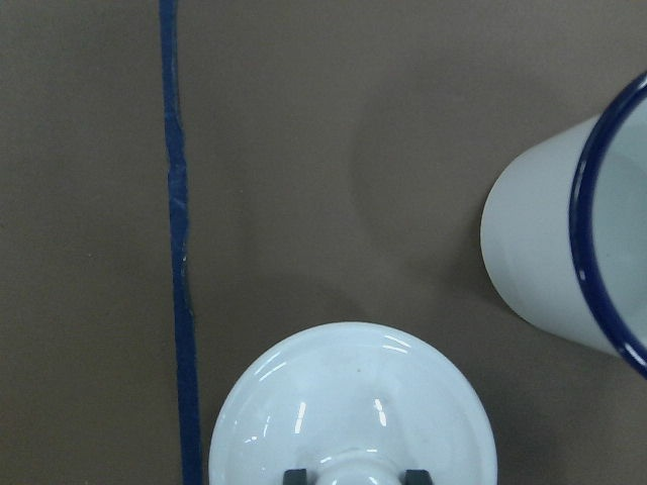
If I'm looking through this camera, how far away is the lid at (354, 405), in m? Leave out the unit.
0.186

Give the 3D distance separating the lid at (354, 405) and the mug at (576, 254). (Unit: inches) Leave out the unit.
3.9

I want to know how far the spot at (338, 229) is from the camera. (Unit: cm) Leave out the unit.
23.2

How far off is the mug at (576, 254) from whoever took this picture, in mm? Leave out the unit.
138

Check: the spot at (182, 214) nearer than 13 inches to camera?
yep

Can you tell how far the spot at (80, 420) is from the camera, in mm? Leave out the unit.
228

